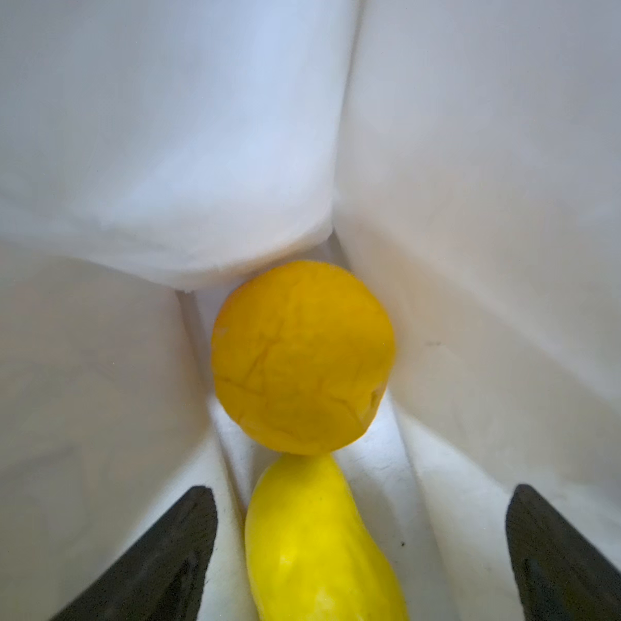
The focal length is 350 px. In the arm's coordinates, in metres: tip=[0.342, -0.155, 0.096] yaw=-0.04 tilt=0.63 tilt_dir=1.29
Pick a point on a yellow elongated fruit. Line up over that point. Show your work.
Yellow elongated fruit: pixel (318, 537)
Spot straight below the gripper: (333, 458)
Offset right in the picture: about -0.007 m
Offset up in the picture: about -0.023 m
Picture right, in the arm's axes = (cos(yaw), sin(yaw)) = (cos(-0.04), sin(-0.04)) = (0.999, -0.040)
Picture up, in the arm's axes = (-sin(yaw), cos(yaw)) = (0.040, 0.999)
Move = offset right * picture right + offset up * picture up = -0.007 * (0.999, -0.040) + (-0.023) * (0.040, 0.999) = (-0.008, -0.023) m
Goal = tip + move = (0.342, -0.155) + (-0.008, -0.023) = (0.334, -0.178) m
Length of the move = sqrt((-0.008)^2 + (-0.023)^2) = 0.024 m
Lined up before the move (within 0.02 m)? 0.024 >= 0.02, so no
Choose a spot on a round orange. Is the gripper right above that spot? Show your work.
Round orange: pixel (301, 357)
Spot straight below the gripper: (333, 458)
Offset right in the picture: about -0.015 m
Offset up in the picture: about 0.039 m
Picture right, in the arm's axes = (cos(yaw), sin(yaw)) = (cos(-0.04), sin(-0.04)) = (0.999, -0.040)
Picture up, in the arm's axes = (-sin(yaw), cos(yaw)) = (0.040, 0.999)
Move = offset right * picture right + offset up * picture up = -0.015 * (0.999, -0.040) + 0.039 * (0.040, 0.999) = (-0.013, 0.040) m
Goal = tip + move = (0.342, -0.155) + (-0.013, 0.040) = (0.329, -0.115) m
Length of the move = sqrt((-0.013)^2 + 0.040^2) = 0.042 m
Lined up (within 0.02 m)? 0.042 >= 0.02, so no
